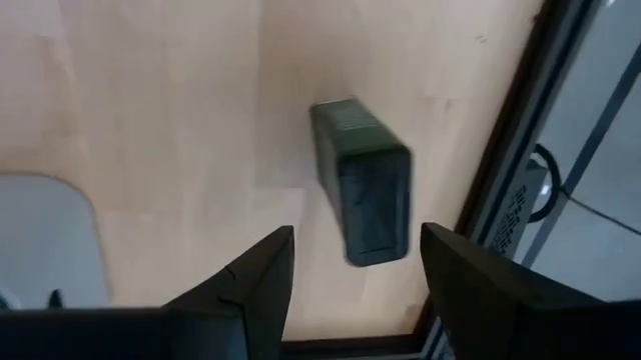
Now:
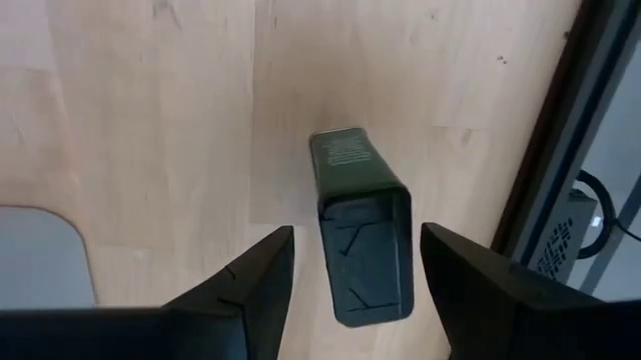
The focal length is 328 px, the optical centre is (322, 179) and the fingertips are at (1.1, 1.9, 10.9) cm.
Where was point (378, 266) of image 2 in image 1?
[383, 214]
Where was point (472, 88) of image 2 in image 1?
[455, 63]
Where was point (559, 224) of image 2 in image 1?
[515, 190]
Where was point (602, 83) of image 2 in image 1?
[559, 66]
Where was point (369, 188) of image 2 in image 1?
[378, 148]
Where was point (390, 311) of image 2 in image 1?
[388, 253]
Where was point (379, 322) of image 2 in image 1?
[380, 262]
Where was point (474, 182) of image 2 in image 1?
[452, 148]
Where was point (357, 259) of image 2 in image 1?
[366, 209]
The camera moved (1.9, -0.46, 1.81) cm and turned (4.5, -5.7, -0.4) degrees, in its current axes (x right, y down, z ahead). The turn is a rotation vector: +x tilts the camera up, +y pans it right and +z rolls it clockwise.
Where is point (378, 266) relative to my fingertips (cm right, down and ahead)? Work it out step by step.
In image 1: (383, 214)
Lens distortion: small
With the camera's turn undone = (383, 214) rotated by (-4.5, 5.7, 0.4) degrees = (418, 242)
Parallax in x = 418 - 378 = 40 px
Pixels from centre = 418 - 322 = 96 px
Depth = (focal length * move right - pixels from centre * move ahead) / parallax = (328 * 1.9 - 96 * 1.81) / 40 = (623.2 - 173.76) / 40 = 449.44 / 40 = 11.2 cm
Right of the camera = (x - centre x) * depth / focal length = (378 - 322) * 11.2 / 328 = 1.9 cm
Down from the camera = (y - centre y) * depth / focal length = (266 - 179) * 11.2 / 328 = 3.0 cm
Offset = (right, down, depth) - fingertips = (1.9, 3.0, 11.2) - (1.1, 1.9, 10.9) = (0.8, 1.1, 0.3) cm
Would closing now pinch that exact spot? maybe
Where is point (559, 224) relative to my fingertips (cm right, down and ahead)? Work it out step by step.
In image 1: (515, 190)
Lens distortion: small, but the shift is too small to rely on once the turn is undone
Depth ≈ 19.2 cm
Right of the camera ≈ 14.1 cm
Down from the camera ≈ 2.7 cm
Offset = (right, down, depth) - fingertips = (14.1, 2.7, 19.2) - (1.1, 1.9, 10.9) = (13.0, 0.8, 8.3) cm
Would closing now pinch that exact spot? no
